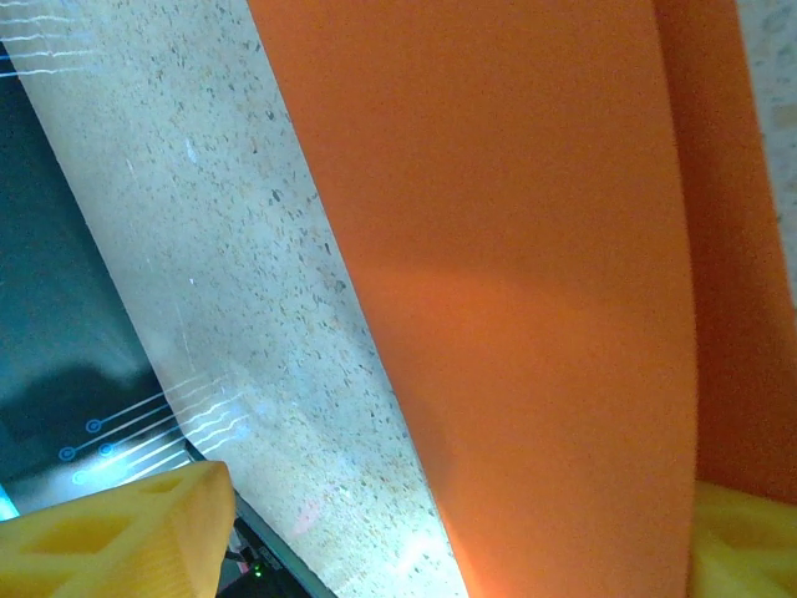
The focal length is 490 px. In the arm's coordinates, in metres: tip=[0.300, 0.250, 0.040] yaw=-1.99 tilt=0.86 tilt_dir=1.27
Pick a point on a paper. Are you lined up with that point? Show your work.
Paper: at (536, 287)
Where the gripper would land if lowered straight down: (516, 405)
Gap right in the picture ≈ 0.001 m
Gap up in the picture ≈ 0.031 m
Picture right, in the arm's axes = (cos(yaw), sin(yaw)) = (cos(-1.99), sin(-1.99)) = (-0.407, -0.913)
Picture up, in the arm's axes = (-sin(yaw), cos(yaw)) = (0.913, -0.407)
Move = gap right * picture right + gap up * picture up = 0.001 * (-0.407, -0.913) + 0.031 * (0.913, -0.407) = (0.028, -0.014) m
New position = tip + move = (0.300, 0.250) + (0.028, -0.014) = (0.328, 0.236) m
Distance to move = sqrt(0.028^2 + (-0.014)^2) = 0.031 m
Lined up (within 0.02 m)? 0.031 >= 0.02, so no
